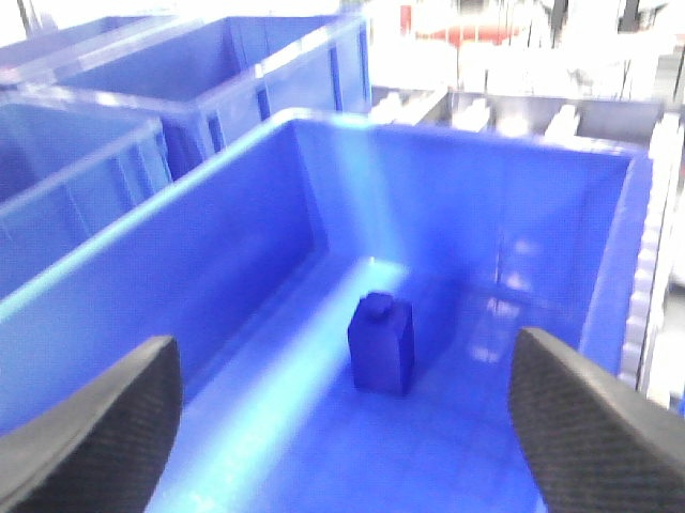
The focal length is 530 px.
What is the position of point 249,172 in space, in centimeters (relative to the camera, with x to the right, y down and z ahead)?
(-8.9, -6.5, 51.1)

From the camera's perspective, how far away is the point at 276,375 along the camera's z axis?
48.2 centimetres

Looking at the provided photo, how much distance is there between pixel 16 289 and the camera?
499 millimetres

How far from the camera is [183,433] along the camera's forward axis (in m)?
0.44

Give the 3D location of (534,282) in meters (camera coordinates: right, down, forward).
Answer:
(0.186, 0.042, 0.513)

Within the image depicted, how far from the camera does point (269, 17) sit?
1.03 metres

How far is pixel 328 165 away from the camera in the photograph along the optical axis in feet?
1.85

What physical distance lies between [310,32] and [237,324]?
66.0 centimetres

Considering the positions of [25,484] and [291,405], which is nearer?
[25,484]

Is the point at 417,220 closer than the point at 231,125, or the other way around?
the point at 417,220

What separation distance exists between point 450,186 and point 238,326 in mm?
252

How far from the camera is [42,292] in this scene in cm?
35.2

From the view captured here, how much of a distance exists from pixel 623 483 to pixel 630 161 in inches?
15.47

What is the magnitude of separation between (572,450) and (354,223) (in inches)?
19.74

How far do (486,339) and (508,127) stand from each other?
598 mm

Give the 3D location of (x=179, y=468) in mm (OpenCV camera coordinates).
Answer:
(-126, 178, 412)

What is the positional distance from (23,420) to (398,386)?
0.895 feet

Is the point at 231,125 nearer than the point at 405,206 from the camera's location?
No

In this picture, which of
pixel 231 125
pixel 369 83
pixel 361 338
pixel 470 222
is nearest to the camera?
pixel 361 338

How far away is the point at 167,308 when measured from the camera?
0.45m

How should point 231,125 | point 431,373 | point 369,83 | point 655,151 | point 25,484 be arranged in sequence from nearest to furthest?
point 25,484, point 431,373, point 231,125, point 655,151, point 369,83

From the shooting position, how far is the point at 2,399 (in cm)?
34.2

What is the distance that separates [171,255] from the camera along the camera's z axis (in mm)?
443
